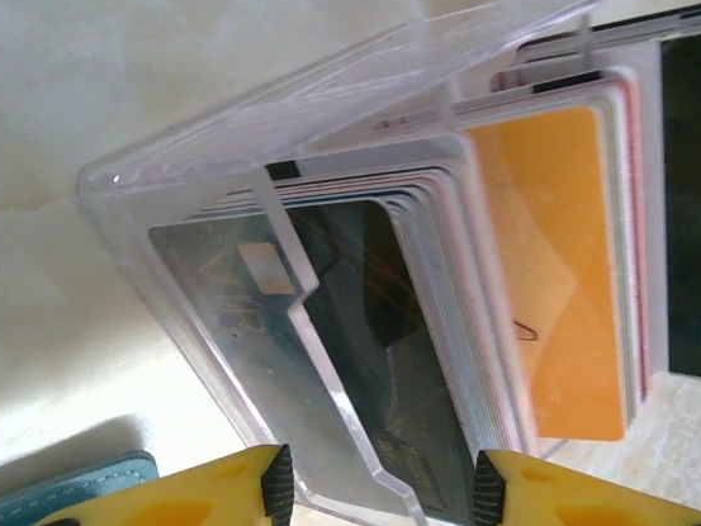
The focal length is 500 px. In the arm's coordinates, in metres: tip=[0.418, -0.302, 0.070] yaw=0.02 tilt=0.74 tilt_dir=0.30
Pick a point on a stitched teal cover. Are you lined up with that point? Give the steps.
Stitched teal cover: pixel (18, 510)
Where the gripper would land if lowered straight down: (318, 424)
Error right in the image ≈ -0.054 m
Error up in the image ≈ -0.011 m
Image right, in the arm's axes = (cos(yaw), sin(yaw)) = (cos(0.02), sin(0.02)) = (1.000, 0.020)
Image up, in the arm's axes = (-sin(yaw), cos(yaw)) = (-0.020, 1.000)
Move = error right × image right + error up × image up = -0.054 × (1.000, 0.020) + (-0.011) × (-0.020, 1.000) = (-0.054, -0.012) m
Goal = tip + move = (0.418, -0.302) + (-0.054, -0.012) = (0.364, -0.314) m
Distance to move = √((-0.054)² + (-0.012)²) = 0.055 m
Lined up (within 0.02 m)? 0.055 ≥ 0.02, so no
